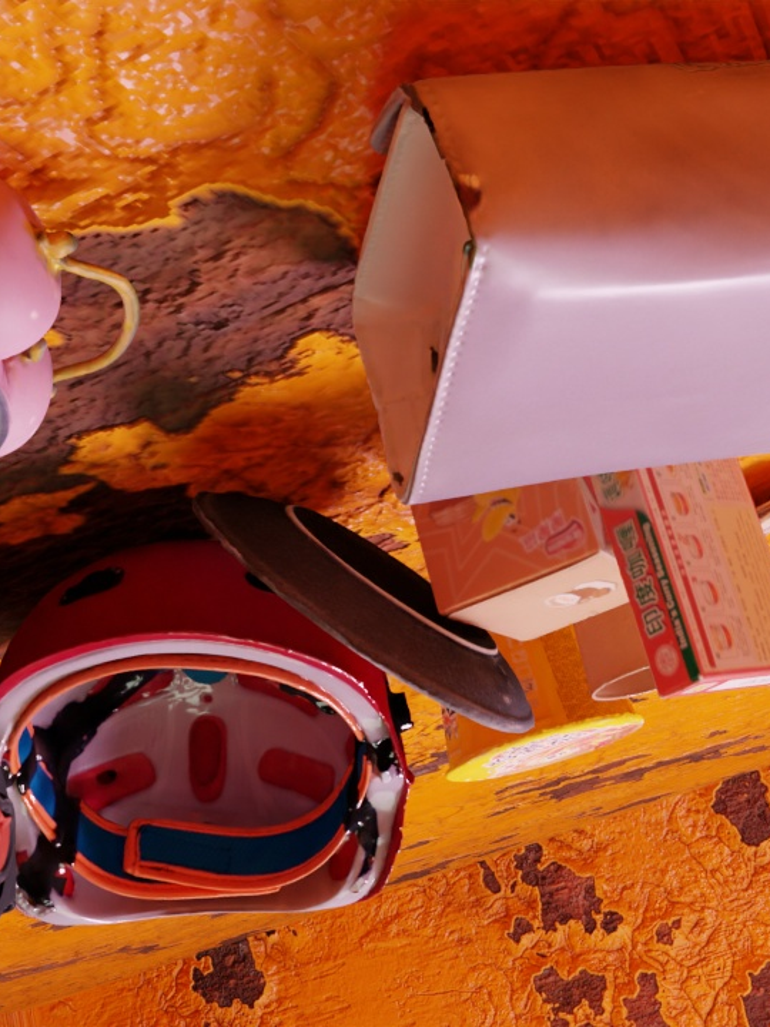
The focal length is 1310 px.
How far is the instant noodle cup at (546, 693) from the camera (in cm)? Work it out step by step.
Opposite edges: (447, 771), (644, 721)
Real span ≈ 13.8 cm
Span in the image = √((644 - 447)² + (771 - 721)²) = 203 px
Distance = focal length · real span / span in the image = 1310 · 13.8 / 203 = 89.1 cm
